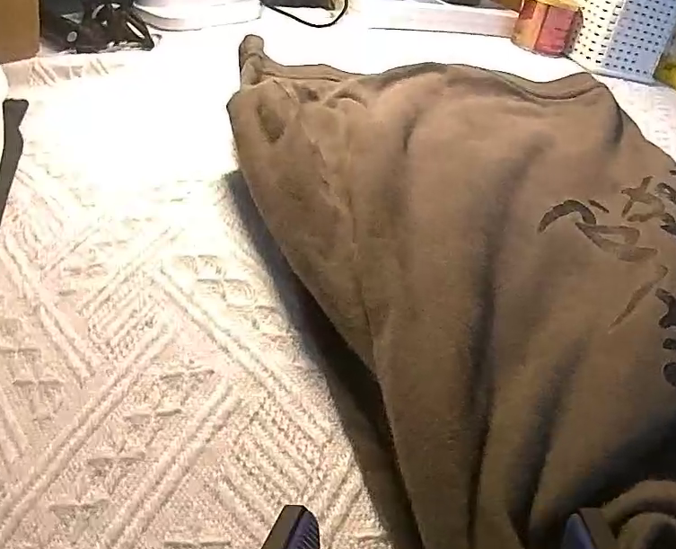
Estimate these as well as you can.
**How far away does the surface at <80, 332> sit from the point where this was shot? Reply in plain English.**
Approximately 6.7 inches.

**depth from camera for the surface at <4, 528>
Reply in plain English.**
4.6 inches or so.

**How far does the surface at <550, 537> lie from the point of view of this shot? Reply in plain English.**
Close to 4.3 inches.

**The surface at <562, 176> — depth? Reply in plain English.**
That's 9.7 inches.

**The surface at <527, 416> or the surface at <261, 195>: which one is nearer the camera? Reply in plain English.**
The surface at <527, 416> is closer to the camera.

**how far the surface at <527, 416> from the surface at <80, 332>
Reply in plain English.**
About 5.6 inches, straight-line.

